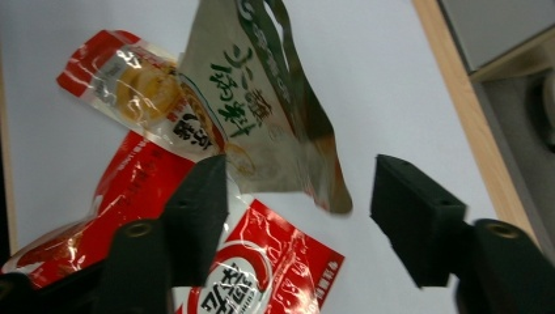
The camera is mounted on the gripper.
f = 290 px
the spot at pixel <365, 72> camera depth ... 363 millimeters.
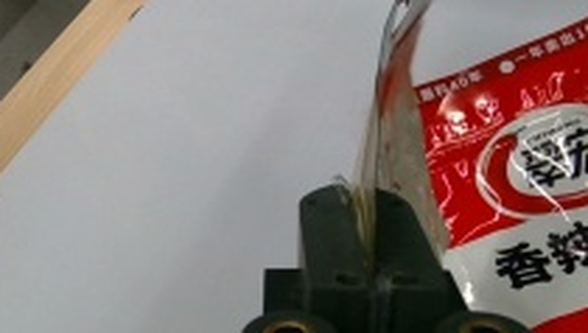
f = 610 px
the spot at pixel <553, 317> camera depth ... 273 millimeters.
